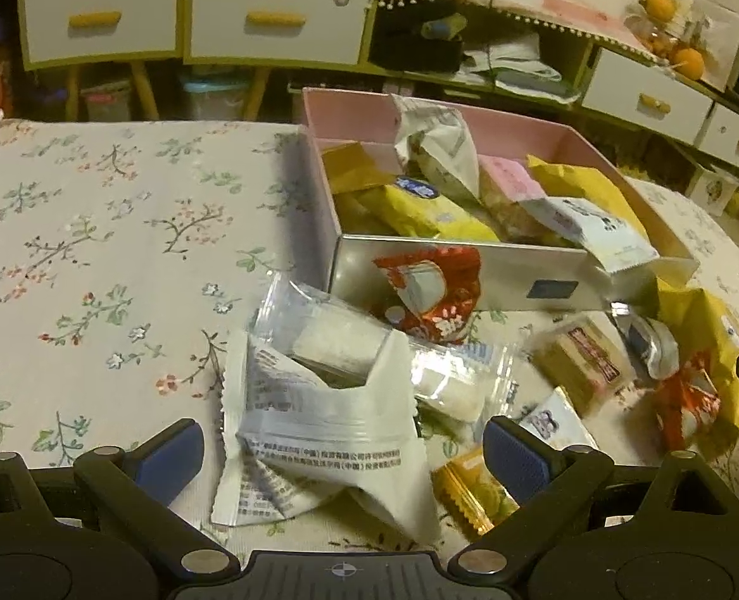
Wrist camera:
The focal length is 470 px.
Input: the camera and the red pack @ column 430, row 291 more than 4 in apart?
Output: Yep
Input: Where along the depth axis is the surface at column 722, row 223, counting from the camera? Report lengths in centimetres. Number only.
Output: 130.2
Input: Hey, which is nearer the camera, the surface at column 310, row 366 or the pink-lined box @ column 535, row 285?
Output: surface at column 310, row 366
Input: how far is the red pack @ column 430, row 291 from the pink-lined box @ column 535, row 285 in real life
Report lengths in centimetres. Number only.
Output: 9.0
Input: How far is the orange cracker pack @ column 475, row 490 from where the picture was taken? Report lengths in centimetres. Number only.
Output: 17.0
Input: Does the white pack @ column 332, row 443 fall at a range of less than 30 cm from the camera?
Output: Yep
